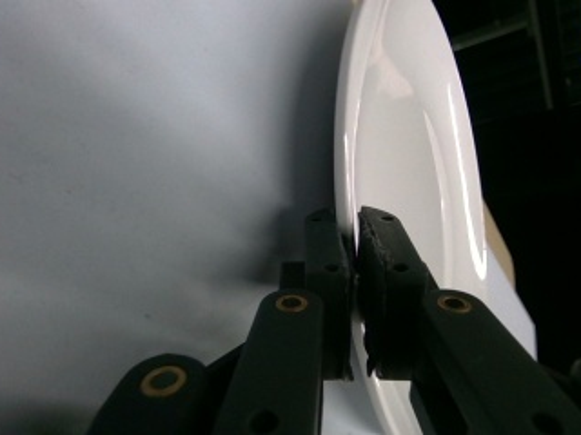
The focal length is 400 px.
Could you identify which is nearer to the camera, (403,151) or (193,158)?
(193,158)

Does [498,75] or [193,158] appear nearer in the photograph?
[193,158]

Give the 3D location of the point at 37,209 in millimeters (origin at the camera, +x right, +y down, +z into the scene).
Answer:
(-44, -1, 72)

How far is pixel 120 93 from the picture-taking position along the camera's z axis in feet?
0.283

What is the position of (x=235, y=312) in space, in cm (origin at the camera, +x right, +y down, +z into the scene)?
(-1.5, 2.5, 10.6)

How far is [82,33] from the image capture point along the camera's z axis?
0.265 feet

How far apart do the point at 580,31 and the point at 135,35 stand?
5.640 ft

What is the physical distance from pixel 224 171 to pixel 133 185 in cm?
2.7

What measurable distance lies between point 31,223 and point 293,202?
64 millimetres

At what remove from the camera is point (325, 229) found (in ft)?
0.342

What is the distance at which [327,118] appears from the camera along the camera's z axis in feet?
0.505

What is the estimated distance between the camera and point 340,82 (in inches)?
4.94

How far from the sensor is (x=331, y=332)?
0.081 meters

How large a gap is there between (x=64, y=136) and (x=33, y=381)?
0.044m

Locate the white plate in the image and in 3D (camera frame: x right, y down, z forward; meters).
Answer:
(409, 154), at (0.067, -0.035, 0.218)

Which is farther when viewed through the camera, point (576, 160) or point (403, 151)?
point (576, 160)

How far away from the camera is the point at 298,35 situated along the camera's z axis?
0.135 meters

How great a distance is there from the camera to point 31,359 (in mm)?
69
